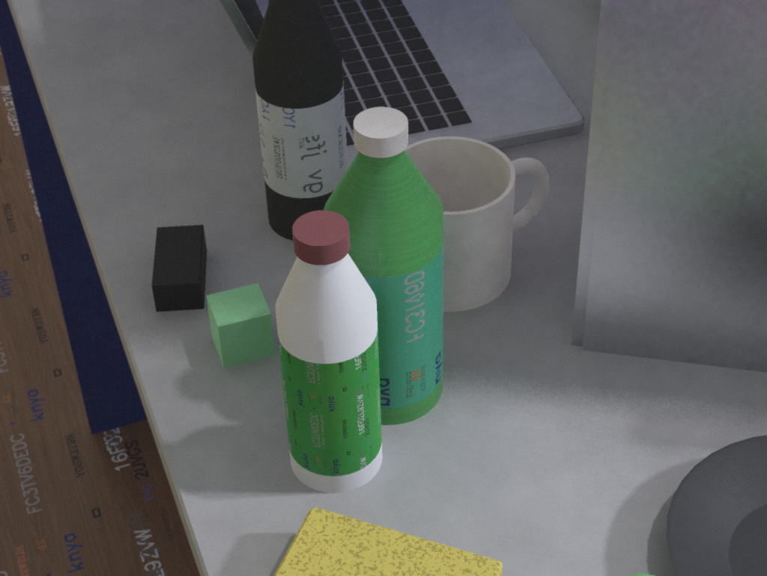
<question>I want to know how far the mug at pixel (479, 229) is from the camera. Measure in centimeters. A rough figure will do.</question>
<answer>approximately 92 centimetres</answer>
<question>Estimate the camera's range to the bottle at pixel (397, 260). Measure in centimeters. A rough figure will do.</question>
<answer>approximately 80 centimetres</answer>
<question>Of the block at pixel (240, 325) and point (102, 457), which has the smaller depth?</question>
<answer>the block at pixel (240, 325)</answer>
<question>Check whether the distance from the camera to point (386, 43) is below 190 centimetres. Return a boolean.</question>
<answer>true</answer>
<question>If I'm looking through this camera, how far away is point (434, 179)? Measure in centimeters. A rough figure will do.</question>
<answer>approximately 99 centimetres</answer>
